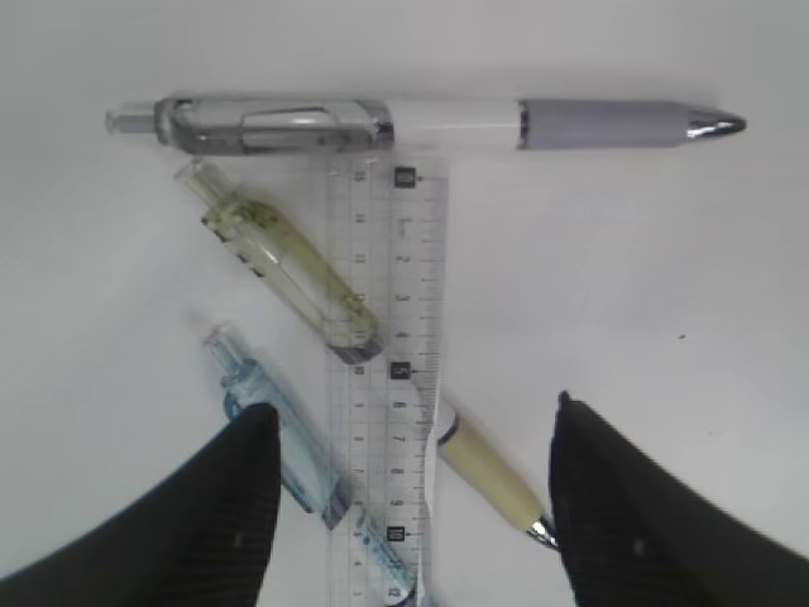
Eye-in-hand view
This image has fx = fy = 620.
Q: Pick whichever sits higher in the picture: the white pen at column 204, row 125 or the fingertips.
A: the white pen at column 204, row 125
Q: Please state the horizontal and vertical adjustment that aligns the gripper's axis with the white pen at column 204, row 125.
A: 0.047 m left and 0.055 m up
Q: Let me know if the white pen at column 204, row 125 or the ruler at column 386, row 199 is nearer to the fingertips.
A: ruler
